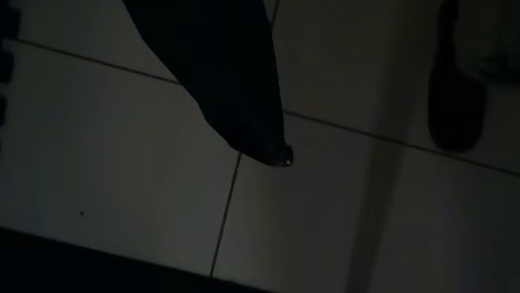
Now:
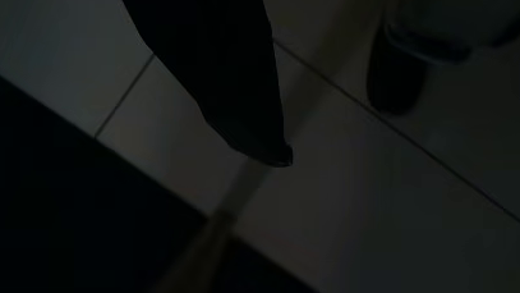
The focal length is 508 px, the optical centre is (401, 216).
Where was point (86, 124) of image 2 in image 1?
[199, 267]
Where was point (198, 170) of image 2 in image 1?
[314, 269]
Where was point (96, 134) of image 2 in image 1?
[211, 273]
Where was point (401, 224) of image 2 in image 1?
[514, 247]
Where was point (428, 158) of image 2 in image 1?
[518, 177]
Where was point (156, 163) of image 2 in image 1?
[274, 276]
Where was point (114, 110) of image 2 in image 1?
[218, 244]
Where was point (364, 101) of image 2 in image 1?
[440, 148]
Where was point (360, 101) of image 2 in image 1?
[436, 150]
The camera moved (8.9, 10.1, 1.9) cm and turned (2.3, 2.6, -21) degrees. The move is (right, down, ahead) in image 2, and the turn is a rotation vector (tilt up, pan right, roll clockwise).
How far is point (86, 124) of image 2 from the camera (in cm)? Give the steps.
Match in image 1: (199, 267)
Lens distortion: small
Without the rotation = (199, 267) rotated by (-2.3, -2.6, 21) degrees = (163, 207)
Shift in y = 207 - 124 = 83 px
Pixels from centre = 207 - 216 = -9 px
Depth = (focal length × move down - pixels from centre × move ahead) / shift = (508 × 10.1 - (-9) × 1.9) / 83 = (5130.8 - (-17.1)) / 83 = 5147.9 / 83 = 62.0 cm
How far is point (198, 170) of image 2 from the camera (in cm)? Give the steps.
Match in image 1: (314, 269)
Lens distortion: small
Without the rotation = (314, 269) rotated by (-2.3, -2.6, 21) degrees = (273, 250)
Shift in y = 250 - 170 = 80 px
Pixels from centre = 250 - 216 = 34 px
Depth = (focal length × move down - pixels from centre × move ahead) / shift = (508 × 10.1 - 34 × 1.9) / 80 = (5130.8 - 64.6) / 80 = 5066.2 / 80 = 63.3 cm
